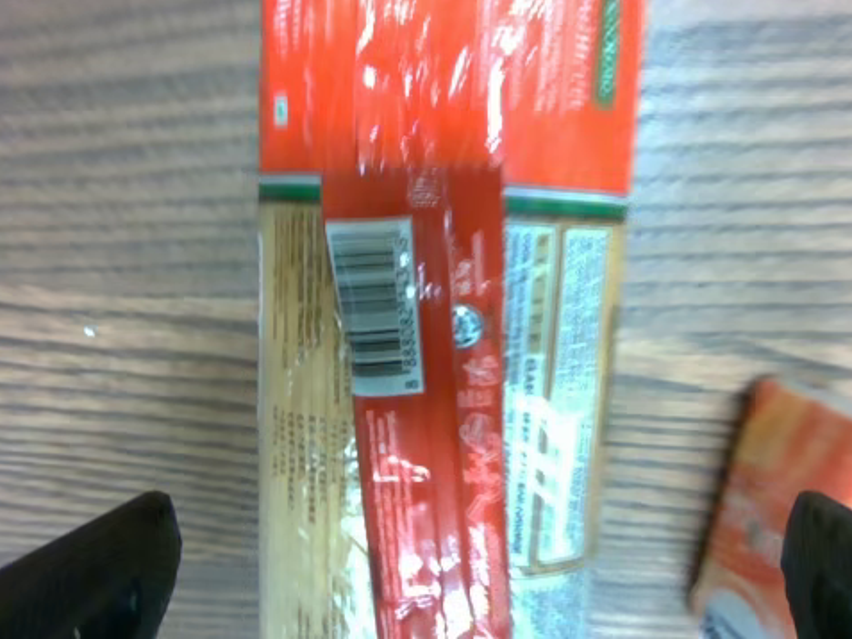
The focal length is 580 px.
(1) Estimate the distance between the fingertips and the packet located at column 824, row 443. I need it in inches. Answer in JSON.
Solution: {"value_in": 3.4}
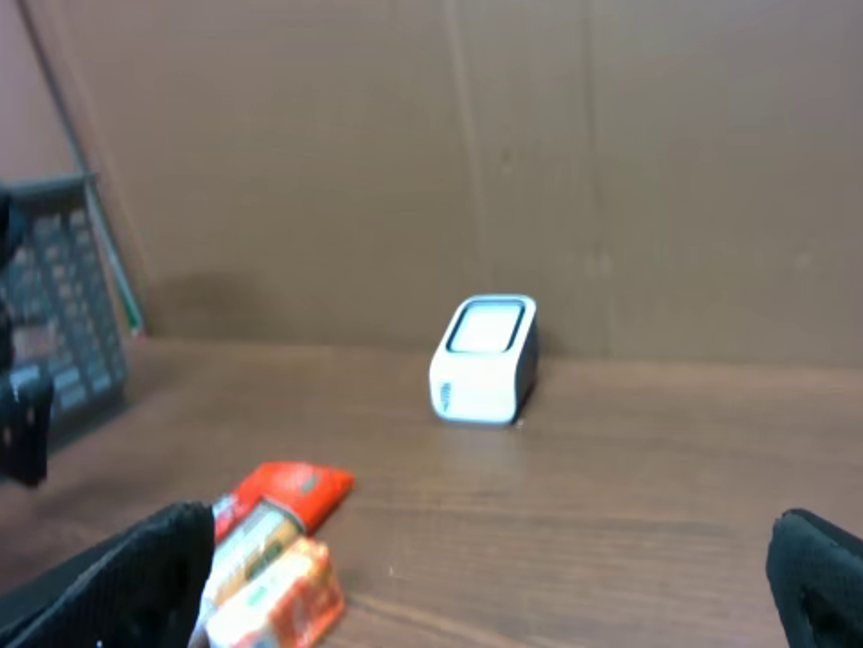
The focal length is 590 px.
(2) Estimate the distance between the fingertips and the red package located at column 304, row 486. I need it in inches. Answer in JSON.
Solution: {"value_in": 16.0}
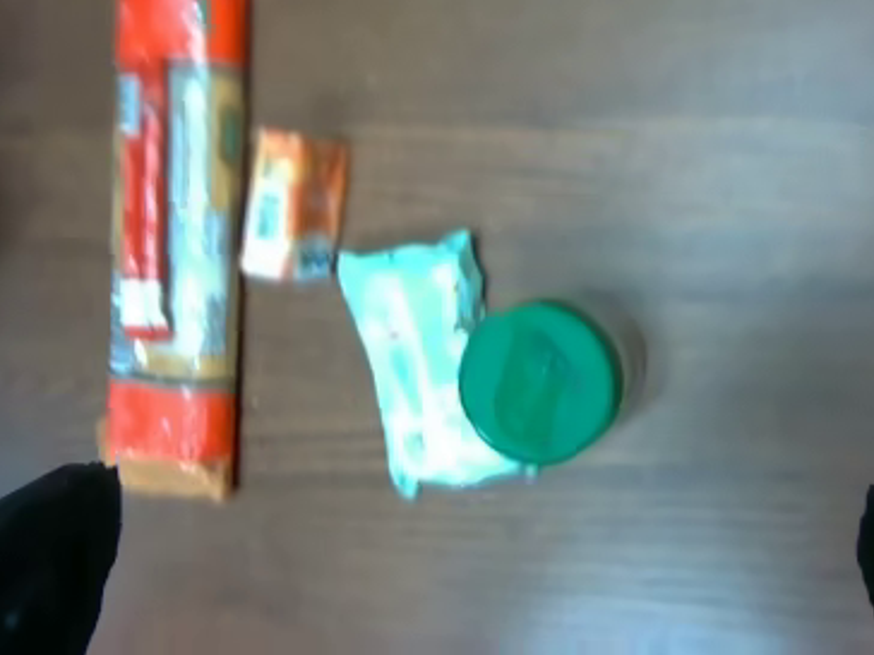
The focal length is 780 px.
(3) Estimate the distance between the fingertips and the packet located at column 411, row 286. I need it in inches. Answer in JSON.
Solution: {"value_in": 12.0}
